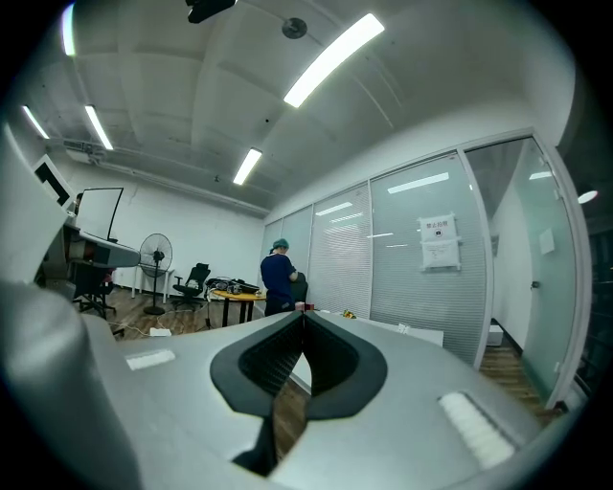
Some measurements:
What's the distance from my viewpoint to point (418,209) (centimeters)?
It's 117.1 cm away.
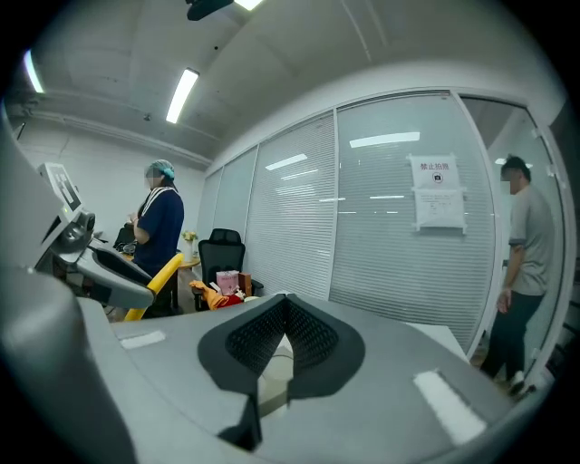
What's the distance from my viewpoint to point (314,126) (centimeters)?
It's 113.9 cm away.
